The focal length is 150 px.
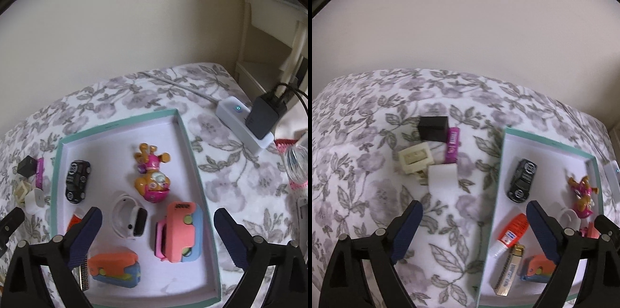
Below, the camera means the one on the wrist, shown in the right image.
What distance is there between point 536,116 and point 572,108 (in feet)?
0.615

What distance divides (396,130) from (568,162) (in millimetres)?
366

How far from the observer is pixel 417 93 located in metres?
0.335

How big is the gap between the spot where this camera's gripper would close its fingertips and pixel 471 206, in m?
0.086

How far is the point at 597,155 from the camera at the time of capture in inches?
10.89

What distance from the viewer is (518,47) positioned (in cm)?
30.4

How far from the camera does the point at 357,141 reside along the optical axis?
9.99 inches

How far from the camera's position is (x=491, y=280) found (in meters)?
0.146

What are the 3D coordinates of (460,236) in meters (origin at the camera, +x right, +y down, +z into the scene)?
(-0.009, 0.115, 0.183)

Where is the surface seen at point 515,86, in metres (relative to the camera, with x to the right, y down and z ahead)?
(0.143, -0.200, 0.375)

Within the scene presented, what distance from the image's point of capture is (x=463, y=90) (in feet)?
1.133

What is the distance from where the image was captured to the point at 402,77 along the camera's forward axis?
0.377 m

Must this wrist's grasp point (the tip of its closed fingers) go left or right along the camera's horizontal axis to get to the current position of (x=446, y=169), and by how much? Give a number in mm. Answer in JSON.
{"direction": "left", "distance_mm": 34}

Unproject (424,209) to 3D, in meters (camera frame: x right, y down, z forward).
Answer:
(-0.062, 0.081, 0.200)

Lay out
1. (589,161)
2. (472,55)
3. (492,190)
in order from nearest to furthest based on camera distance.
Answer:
(492,190) → (589,161) → (472,55)

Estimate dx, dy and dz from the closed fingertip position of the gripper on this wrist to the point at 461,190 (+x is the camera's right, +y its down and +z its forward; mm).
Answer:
(-13, 14, 91)

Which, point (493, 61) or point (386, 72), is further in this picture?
point (386, 72)

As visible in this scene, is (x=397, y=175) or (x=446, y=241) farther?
(x=397, y=175)

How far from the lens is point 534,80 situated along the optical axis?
36.7cm

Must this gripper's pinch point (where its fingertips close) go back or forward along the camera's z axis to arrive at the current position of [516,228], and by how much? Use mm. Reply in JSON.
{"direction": "forward", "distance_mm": 43}

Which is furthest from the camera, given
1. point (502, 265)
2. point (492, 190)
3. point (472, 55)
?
point (472, 55)

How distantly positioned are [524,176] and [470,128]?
0.137 metres

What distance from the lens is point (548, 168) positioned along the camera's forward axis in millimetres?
243

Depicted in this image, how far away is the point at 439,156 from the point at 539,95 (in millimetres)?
339

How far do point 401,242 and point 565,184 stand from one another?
280mm

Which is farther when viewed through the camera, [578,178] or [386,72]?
[386,72]

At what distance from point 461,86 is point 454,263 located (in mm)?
383
